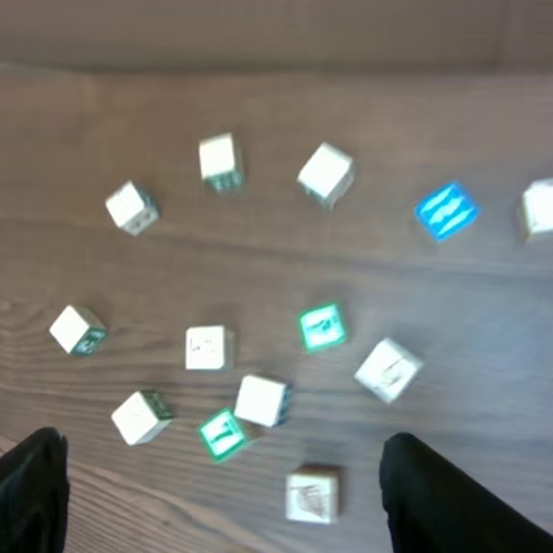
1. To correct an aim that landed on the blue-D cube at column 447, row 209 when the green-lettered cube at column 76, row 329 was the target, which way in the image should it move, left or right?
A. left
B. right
A.
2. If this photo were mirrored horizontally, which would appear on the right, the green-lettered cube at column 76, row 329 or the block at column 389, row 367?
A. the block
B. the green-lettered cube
B.
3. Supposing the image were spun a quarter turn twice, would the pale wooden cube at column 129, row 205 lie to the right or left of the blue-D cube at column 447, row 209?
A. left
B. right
B.
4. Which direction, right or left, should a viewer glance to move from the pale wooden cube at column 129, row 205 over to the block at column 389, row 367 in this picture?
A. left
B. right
B.
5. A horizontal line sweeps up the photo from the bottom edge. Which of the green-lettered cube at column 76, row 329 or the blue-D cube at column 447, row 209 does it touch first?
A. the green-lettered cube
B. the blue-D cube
A.
